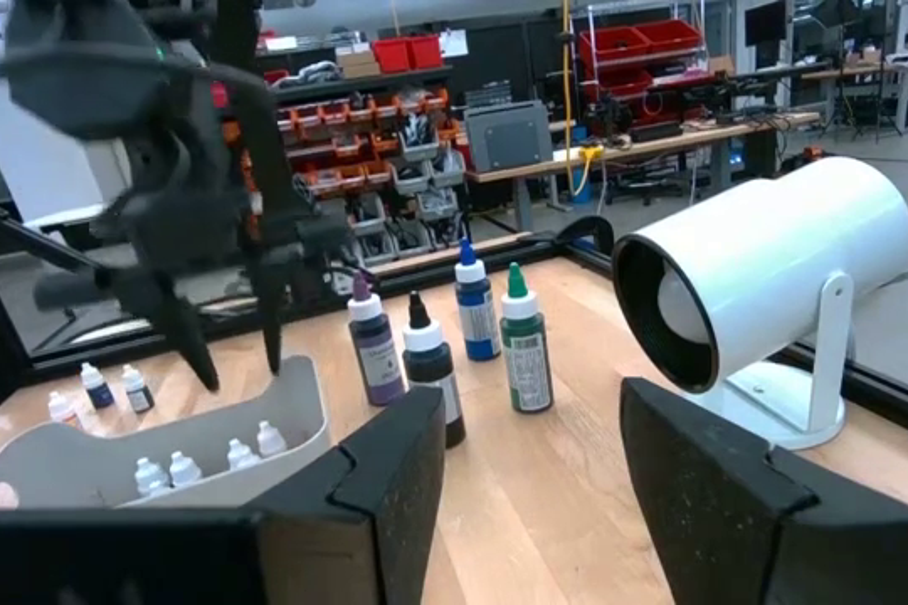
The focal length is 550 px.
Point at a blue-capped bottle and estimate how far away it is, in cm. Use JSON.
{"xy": [473, 284], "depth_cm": 51.2}
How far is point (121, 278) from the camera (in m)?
0.315
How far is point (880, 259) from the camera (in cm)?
31.0
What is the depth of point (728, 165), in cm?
333.2
